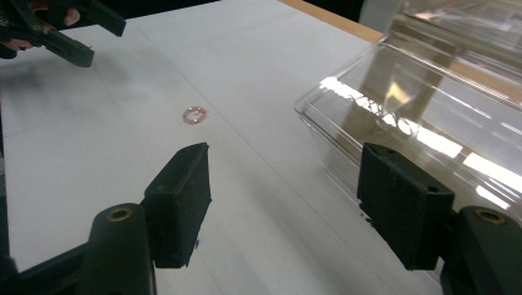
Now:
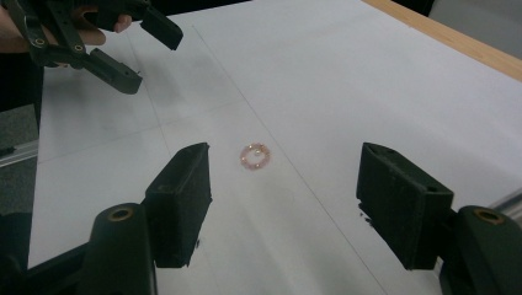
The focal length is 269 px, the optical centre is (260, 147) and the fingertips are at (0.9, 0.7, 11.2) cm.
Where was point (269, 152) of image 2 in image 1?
[205, 111]
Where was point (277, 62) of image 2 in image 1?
[212, 50]
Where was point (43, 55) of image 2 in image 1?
[7, 33]
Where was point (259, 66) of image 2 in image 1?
[197, 54]
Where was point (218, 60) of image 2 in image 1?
[162, 52]
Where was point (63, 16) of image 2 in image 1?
[20, 3]
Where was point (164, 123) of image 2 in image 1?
[118, 100]
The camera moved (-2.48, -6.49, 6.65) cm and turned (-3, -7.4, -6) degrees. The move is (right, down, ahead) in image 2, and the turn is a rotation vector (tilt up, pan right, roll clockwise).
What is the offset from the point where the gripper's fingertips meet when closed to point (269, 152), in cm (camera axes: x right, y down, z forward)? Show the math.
Match in image 1: (205, 111)
Lens distortion: small
With the camera's turn undone = (205, 111) rotated by (3, 7.4, 6) degrees = (245, 94)
Parallax in y = 94 - 152 = -58 px
Pixels from centre = 94 - 147 = -53 px
Depth = (focal length × move down - pixels from centre × move ahead) / parallax = (269 × (-6.49) - (-53) × 6.65) / (-58) = (-1745.81 - (-352.45)) / (-58) = -1393.36 / (-58) = 24.0 cm
Right of the camera = (x - centre x) × depth / focal length = (269 - 260) × 24.0 / 269 = 0.8 cm
Down from the camera = (y - centre y) × depth / focal length = (152 - 147) × 24.0 / 269 = 0.4 cm
Offset = (right, down, depth) - fingertips = (0.8, 0.4, 24.0) - (0.9, 0.7, 11.2) = (-0.1, -0.3, 12.8) cm
Would closing now pinch that exact spot? no
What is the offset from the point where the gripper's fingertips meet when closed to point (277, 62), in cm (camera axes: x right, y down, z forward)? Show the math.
Match in image 1: (212, 50)
Lens distortion: small
With the camera's turn undone = (212, 50) rotated by (3, 7.4, 6) degrees = (258, 32)
Parallax in y = 32 - 62 = -30 px
Pixels from centre = 32 - 147 = -115 px
Depth = (focal length × move down - pixels from centre × move ahead) / parallax = (269 × (-6.49) - (-115) × 6.65) / (-30) = (-1745.81 - (-764.75)) / (-30) = -981.06 / (-30) = 32.7 cm
Right of the camera = (x - centre x) × depth / focal length = (277 - 260) × 32.7 / 269 = 2.1 cm
Down from the camera = (y - centre y) × depth / focal length = (62 - 147) × 32.7 / 269 = -10.3 cm
Offset = (right, down, depth) - fingertips = (2.1, -10.3, 32.7) - (0.9, 0.7, 11.2) = (1.2, -11.0, 21.5) cm
Would closing now pinch that exact spot? no
